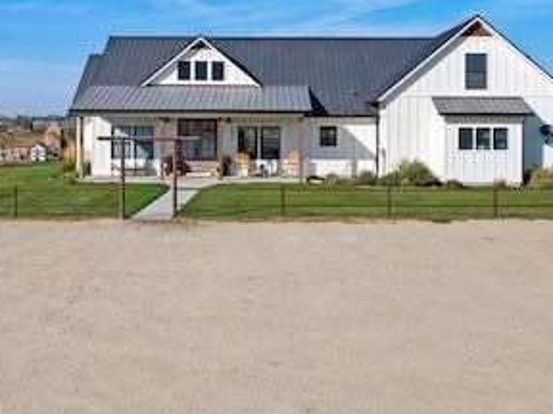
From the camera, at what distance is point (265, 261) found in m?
14.4

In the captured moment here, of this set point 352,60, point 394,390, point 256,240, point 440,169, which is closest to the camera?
point 394,390

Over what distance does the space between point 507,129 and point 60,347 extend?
2355 centimetres

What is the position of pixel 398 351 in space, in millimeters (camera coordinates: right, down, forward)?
(1599, 1869, 9150)

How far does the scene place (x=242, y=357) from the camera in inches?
351

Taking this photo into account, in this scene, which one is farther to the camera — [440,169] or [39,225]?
[440,169]

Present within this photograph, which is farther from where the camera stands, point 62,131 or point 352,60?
point 62,131

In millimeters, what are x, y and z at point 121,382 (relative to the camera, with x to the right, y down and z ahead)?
(-1802, 2018, 8190)

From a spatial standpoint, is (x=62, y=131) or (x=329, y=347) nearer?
(x=329, y=347)

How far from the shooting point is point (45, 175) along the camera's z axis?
3414 centimetres

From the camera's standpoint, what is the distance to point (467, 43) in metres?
29.5

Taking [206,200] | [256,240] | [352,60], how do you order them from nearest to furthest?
[256,240], [206,200], [352,60]

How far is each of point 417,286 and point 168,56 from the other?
26797mm

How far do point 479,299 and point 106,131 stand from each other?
891 inches

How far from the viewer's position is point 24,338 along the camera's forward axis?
970 centimetres

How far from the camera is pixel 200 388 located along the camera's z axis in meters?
7.99

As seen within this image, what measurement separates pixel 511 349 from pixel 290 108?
21813mm

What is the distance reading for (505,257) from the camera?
14.9 metres

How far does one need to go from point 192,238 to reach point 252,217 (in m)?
3.35

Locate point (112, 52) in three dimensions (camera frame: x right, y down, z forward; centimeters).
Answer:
(-895, -844, 3615)

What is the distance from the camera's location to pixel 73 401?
7653mm

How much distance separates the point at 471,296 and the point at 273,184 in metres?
17.4

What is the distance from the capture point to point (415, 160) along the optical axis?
99.8 ft
